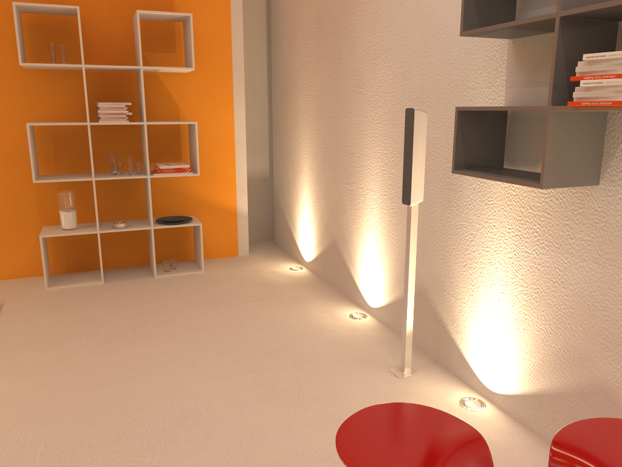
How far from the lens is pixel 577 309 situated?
198cm

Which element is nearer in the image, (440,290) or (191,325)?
(440,290)

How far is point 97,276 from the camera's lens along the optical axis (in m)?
4.29

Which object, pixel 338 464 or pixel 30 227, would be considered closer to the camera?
pixel 338 464

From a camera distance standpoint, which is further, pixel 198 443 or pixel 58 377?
pixel 58 377

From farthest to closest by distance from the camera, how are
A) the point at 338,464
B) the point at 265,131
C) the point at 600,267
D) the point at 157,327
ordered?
the point at 265,131 > the point at 157,327 > the point at 338,464 > the point at 600,267

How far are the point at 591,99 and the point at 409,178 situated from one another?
3.38 ft

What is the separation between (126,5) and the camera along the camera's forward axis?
4.17 meters

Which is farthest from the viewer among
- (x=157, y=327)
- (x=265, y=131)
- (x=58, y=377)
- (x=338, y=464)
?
(x=265, y=131)

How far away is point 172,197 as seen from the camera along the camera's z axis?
15.1ft

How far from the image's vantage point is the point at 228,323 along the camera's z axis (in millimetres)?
3379

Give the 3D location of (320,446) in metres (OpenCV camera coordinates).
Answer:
(0.04, 0.85, 2.15)

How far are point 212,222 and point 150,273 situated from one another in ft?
2.34

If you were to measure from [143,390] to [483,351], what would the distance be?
162cm

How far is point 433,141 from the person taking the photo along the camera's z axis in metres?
2.72

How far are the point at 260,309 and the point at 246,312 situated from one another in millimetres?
104

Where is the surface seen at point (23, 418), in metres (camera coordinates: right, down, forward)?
(-1.25, 0.80, 2.35)

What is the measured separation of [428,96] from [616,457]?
187cm

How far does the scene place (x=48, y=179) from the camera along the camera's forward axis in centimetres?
389

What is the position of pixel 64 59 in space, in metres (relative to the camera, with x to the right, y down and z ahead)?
(-1.74, -1.23, 3.81)

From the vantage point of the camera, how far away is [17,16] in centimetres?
364

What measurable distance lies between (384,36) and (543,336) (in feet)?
6.13

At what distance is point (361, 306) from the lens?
3.65 meters
